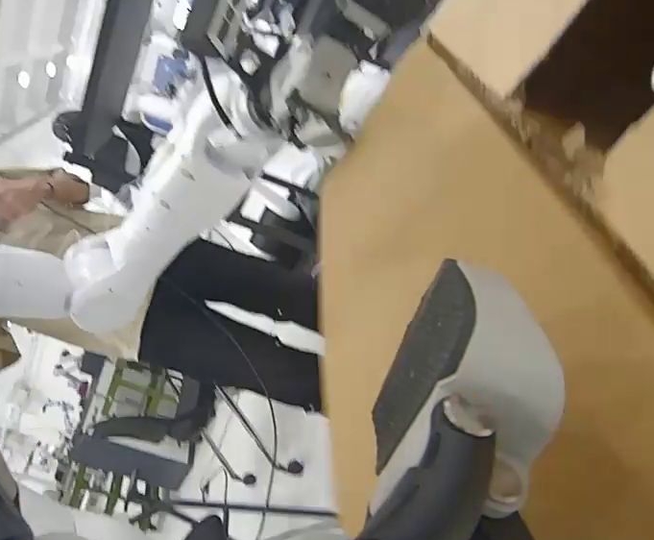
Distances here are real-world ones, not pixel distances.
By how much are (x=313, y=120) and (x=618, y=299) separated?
273 millimetres

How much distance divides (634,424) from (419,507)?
7.4cm

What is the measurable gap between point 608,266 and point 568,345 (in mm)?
23

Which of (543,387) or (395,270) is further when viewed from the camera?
(395,270)

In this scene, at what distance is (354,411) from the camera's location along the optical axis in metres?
0.208

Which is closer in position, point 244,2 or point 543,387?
point 543,387

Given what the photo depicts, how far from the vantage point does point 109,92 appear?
2.818ft

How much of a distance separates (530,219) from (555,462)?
0.075 meters

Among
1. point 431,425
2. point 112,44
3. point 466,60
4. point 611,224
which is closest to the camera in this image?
point 431,425

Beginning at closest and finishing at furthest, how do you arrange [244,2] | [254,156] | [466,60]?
[466,60] → [244,2] → [254,156]

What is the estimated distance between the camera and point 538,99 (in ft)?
0.700

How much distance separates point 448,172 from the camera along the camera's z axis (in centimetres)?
21.9

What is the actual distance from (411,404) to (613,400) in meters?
0.064

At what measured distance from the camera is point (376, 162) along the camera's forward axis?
0.287 meters

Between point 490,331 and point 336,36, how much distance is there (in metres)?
0.339

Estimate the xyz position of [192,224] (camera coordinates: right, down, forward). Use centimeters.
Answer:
(-17.0, -5.0, 56.9)

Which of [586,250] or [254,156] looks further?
[254,156]

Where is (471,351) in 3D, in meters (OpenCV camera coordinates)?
(0.023, 0.014, 0.083)

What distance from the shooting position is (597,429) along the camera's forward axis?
0.412 feet

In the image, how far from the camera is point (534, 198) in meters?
0.170

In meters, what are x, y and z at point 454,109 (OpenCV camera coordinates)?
(0.060, -0.074, 0.232)

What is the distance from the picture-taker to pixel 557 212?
16.0 centimetres

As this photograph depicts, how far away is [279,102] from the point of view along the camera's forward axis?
389 mm
